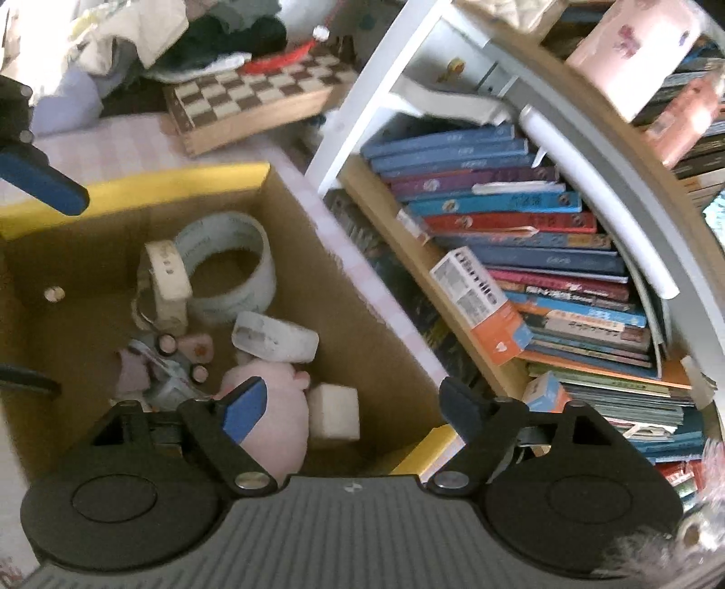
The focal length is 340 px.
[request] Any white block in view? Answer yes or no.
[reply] Yes
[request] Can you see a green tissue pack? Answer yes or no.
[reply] No
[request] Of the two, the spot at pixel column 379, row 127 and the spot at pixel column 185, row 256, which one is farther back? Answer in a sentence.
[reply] Looking at the spot at pixel column 379, row 127 and the spot at pixel column 185, row 256, the one further back is the spot at pixel column 379, row 127.
